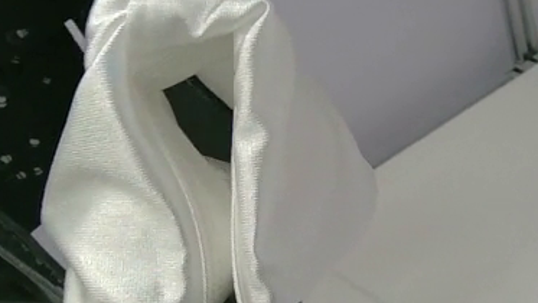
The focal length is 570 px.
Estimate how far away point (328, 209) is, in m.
0.118
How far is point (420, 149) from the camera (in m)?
0.767
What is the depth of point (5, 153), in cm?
19.3
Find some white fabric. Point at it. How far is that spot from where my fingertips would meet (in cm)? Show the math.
Where the fingertips would meet: at (265, 295), depth ~ 14.9 cm
White fabric: at (159, 228), depth ~ 11.2 cm
Forward = object depth - fingertip depth = 11.2 - 14.9 = -3.7 cm
Right of the fingertips ~ -2.0 cm
Down from the fingertips ~ -1.8 cm
Distance = sqrt(forward**2 + right**2 + down**2) = sqrt((-3.7)**2 + (-2.0)**2 + (-1.8)**2) = 4.6 cm
